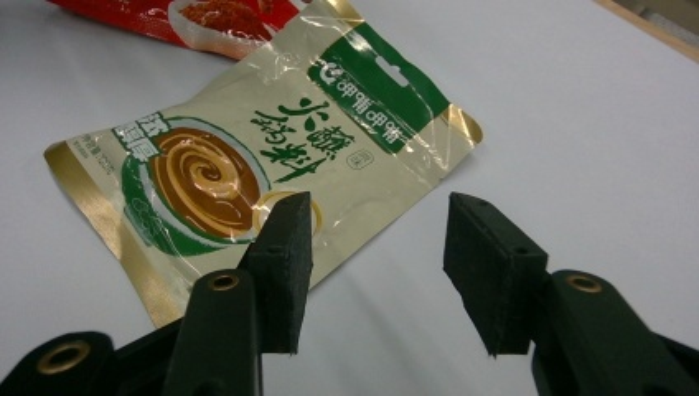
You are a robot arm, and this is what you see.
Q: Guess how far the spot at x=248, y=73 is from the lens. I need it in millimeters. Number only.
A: 200
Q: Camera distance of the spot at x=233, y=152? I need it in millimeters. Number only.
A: 161
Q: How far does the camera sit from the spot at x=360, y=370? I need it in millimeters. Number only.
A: 133
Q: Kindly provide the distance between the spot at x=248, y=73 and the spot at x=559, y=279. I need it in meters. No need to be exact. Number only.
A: 0.18
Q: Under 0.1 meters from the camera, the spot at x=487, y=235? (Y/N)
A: Y
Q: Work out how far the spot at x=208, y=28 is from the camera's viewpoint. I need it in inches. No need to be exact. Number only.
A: 8
